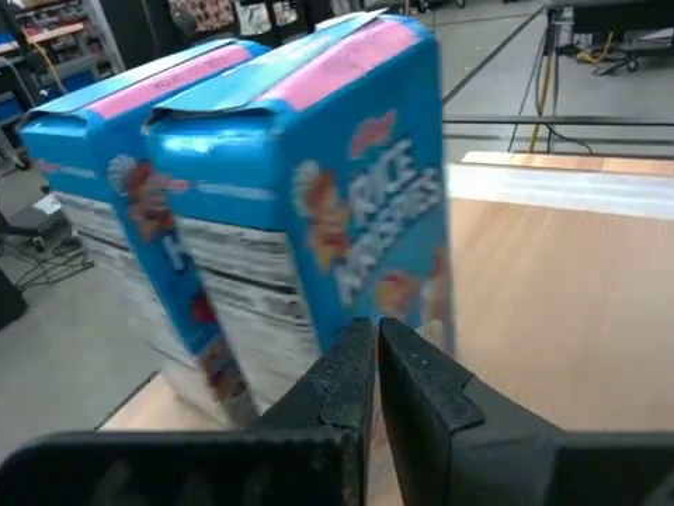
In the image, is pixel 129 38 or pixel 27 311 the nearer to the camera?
pixel 27 311

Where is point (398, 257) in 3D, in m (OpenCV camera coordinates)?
(0.017, 0.001, 0.127)

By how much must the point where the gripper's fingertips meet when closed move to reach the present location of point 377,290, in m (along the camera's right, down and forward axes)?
(0.001, -0.010, 0.011)

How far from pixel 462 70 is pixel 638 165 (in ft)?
11.551

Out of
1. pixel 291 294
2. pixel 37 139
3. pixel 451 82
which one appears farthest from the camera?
pixel 451 82

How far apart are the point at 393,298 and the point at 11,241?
10.923ft

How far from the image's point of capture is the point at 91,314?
2000 mm

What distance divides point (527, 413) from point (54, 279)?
2.701 m

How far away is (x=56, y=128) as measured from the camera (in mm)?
118

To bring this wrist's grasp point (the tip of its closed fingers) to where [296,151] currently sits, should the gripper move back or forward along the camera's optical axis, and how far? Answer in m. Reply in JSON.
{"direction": "back", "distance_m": 0.024}

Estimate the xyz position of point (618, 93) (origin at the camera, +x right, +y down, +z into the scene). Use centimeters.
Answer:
(180.5, -102.2, 291.3)

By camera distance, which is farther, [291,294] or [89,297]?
[89,297]

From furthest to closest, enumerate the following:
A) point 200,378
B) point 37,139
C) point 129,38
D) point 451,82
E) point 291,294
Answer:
point 129,38
point 451,82
point 200,378
point 37,139
point 291,294

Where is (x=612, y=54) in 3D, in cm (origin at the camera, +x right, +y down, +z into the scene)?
(212.3, -152.9, 349.5)

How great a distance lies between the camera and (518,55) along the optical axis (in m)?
3.827

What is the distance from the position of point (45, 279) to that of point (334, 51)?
270.2 centimetres

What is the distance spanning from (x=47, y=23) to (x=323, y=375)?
5.275 m

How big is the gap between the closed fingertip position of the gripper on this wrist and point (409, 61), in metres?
0.070

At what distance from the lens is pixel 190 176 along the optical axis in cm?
9.6

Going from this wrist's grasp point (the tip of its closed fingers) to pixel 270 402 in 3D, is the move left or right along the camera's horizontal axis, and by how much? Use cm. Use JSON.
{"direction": "left", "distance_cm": 3.0}

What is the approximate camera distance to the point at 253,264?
10.1 cm

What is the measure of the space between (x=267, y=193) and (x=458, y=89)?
3490mm

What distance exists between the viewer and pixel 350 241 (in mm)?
106

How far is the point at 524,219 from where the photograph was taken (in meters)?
0.253

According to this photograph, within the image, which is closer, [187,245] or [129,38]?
[187,245]

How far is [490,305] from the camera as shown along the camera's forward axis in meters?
0.203

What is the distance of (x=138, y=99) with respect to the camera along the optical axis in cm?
12.0
